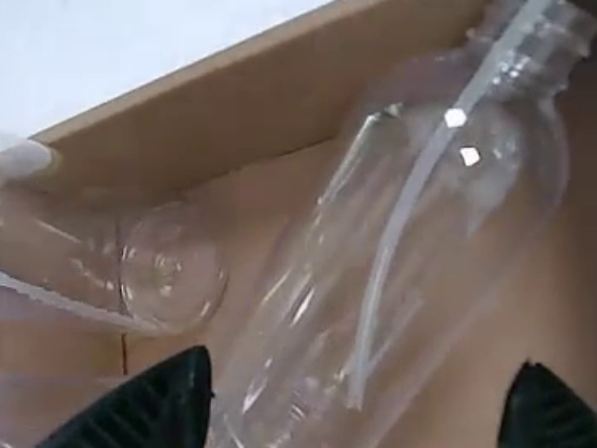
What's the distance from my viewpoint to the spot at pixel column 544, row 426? ~4.3 in
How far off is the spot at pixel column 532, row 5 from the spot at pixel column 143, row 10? ~6.2 in
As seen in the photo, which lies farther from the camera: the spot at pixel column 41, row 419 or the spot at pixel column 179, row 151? the spot at pixel column 179, row 151
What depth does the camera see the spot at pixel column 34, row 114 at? ~11.0 in
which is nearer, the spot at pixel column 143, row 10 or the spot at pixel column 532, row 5 the spot at pixel column 532, row 5
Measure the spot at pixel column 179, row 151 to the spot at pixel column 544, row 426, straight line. ~4.8 in
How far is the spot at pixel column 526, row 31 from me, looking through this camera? ~5.7 in
